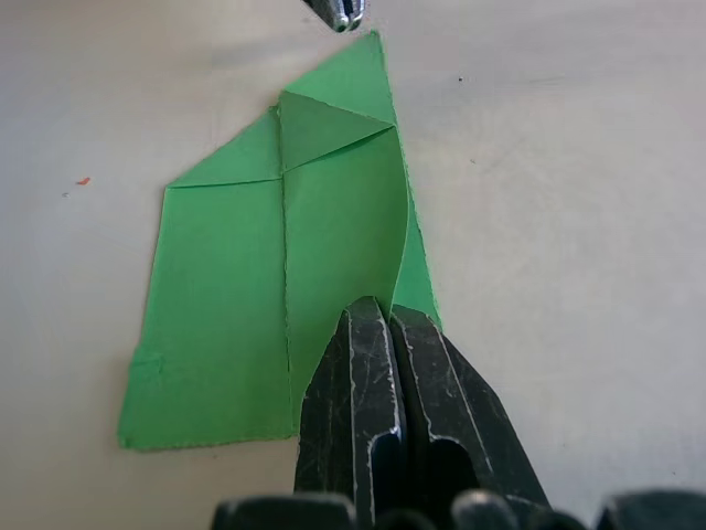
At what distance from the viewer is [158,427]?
0.096m

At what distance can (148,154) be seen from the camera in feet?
0.471

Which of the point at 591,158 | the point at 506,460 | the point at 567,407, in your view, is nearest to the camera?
the point at 506,460

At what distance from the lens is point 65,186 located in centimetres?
13.6

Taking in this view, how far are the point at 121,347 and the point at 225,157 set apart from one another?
65 mm

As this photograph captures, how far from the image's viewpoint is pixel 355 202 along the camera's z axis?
0.398 ft

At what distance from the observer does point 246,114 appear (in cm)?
15.0

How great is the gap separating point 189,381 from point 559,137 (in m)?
0.127

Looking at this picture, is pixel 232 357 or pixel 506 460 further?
pixel 232 357

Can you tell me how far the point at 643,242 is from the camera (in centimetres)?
11.4

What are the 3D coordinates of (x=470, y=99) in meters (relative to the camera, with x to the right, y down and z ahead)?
(0.039, -0.053, 0.141)

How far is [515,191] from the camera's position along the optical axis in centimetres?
12.5

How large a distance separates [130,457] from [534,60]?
16.9 cm

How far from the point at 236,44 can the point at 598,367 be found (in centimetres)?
16.0

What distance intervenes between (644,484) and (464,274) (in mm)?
58

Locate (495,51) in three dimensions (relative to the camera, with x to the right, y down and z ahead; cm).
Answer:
(5.0, -7.4, 15.1)

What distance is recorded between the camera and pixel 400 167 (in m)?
0.127

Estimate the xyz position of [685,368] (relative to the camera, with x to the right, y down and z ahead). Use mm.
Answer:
(76, 24, 97)

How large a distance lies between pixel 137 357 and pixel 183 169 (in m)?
0.064

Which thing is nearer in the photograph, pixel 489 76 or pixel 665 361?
pixel 665 361

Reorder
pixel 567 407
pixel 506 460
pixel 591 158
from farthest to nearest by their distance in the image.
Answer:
pixel 591 158 > pixel 567 407 > pixel 506 460

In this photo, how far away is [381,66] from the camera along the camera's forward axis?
152mm

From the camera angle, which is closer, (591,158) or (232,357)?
(232,357)
